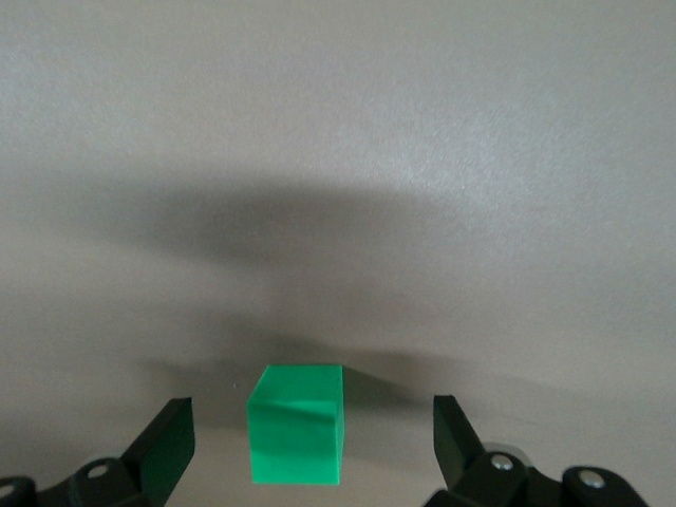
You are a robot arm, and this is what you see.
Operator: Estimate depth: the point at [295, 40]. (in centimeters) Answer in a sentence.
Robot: Looking through the camera, the point at [295, 40] is about 15.5 centimeters away.
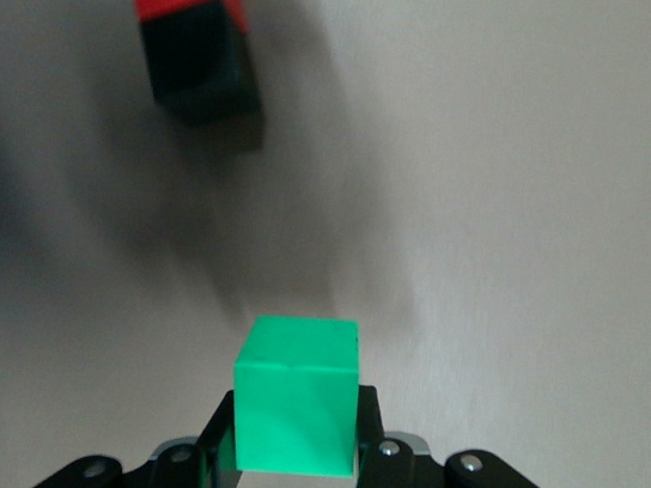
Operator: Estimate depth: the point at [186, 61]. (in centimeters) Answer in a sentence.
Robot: Looking through the camera, the point at [186, 61] is about 17.2 centimeters away.
